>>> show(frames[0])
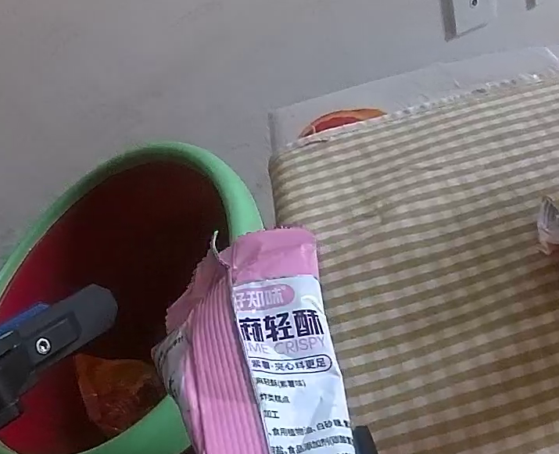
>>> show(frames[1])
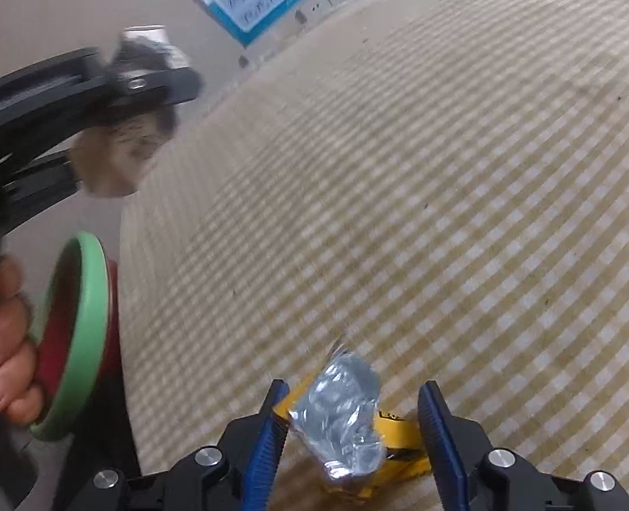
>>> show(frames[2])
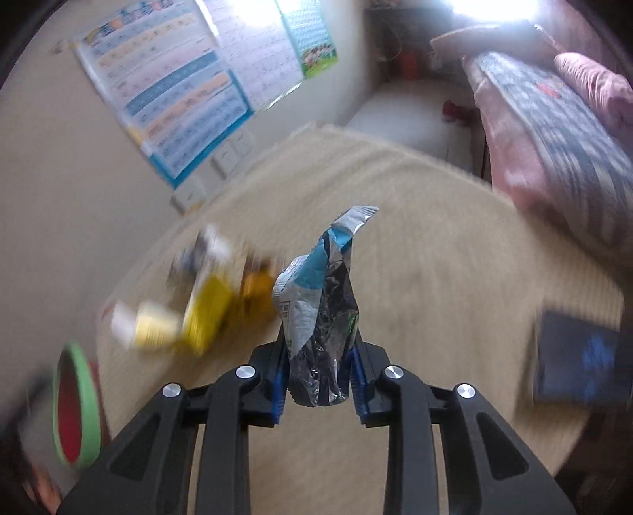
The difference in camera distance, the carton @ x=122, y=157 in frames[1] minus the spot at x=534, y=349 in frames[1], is 3.9 centimetres.
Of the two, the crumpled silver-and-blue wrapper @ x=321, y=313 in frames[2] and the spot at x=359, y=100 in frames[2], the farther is the spot at x=359, y=100 in frames[2].
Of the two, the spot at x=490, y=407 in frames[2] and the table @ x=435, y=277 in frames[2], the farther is the table @ x=435, y=277 in frames[2].
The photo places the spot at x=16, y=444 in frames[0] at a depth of 26.3 centimetres.
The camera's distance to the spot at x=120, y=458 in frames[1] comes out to 19.8 centimetres.
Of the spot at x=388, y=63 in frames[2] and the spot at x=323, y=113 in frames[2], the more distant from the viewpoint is the spot at x=388, y=63 in frames[2].
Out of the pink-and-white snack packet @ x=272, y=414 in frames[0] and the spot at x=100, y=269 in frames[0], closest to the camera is the pink-and-white snack packet @ x=272, y=414 in frames[0].
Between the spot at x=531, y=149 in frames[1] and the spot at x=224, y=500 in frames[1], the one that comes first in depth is the spot at x=224, y=500 in frames[1].
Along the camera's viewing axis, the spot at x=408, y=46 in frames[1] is 22.8 centimetres out.
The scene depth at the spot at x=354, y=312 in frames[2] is 8.8 centimetres.
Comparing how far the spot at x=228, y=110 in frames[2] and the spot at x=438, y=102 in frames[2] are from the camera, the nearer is the spot at x=228, y=110 in frames[2].
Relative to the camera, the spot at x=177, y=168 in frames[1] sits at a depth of 33.2 centimetres.
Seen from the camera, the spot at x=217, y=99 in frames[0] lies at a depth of 53.2 centimetres.
